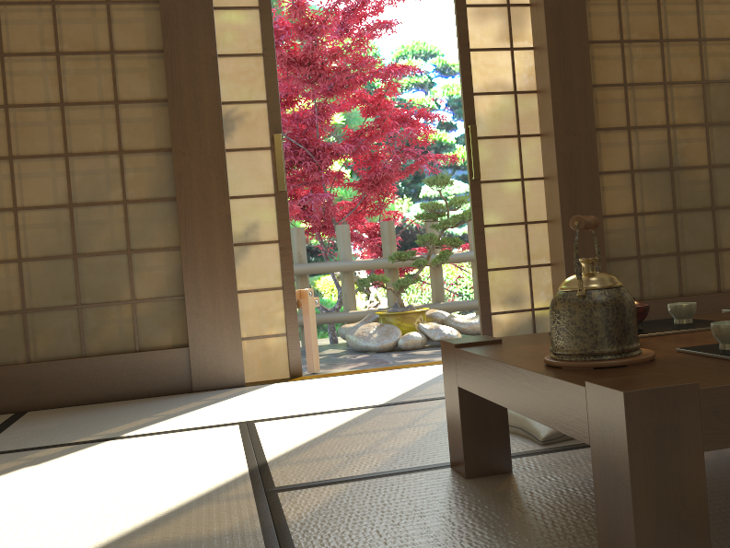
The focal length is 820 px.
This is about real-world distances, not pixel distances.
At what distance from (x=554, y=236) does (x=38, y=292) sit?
8.98 feet

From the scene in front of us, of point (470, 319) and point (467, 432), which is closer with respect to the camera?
point (467, 432)

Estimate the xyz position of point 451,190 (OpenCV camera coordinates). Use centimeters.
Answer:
(116, -113, 1093)

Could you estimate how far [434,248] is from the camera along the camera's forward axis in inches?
257

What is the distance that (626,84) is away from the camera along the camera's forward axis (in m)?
4.65

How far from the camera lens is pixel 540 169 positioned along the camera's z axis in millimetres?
4673

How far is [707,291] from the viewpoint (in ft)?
15.6

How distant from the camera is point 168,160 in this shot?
4.18 metres

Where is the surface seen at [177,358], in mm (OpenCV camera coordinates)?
(-940, 424, 4135)

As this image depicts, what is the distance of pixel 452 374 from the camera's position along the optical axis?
213 centimetres

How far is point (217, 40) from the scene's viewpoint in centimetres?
433

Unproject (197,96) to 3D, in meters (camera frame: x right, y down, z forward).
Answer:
(-0.84, -0.89, 4.11)

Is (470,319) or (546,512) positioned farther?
(470,319)

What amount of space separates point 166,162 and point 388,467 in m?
2.43

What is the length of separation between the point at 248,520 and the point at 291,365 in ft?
8.14

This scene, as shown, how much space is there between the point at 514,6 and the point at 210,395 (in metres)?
2.74

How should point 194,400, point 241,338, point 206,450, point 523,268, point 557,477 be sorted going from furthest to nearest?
1. point 523,268
2. point 241,338
3. point 194,400
4. point 206,450
5. point 557,477

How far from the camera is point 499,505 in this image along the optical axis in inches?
73.1

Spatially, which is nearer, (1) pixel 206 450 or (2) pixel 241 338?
(1) pixel 206 450

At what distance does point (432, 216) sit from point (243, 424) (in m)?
3.78

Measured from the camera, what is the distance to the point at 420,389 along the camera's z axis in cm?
358

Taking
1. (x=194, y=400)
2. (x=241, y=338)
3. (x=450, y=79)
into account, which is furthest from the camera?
(x=450, y=79)

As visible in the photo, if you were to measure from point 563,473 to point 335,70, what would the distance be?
5.54m
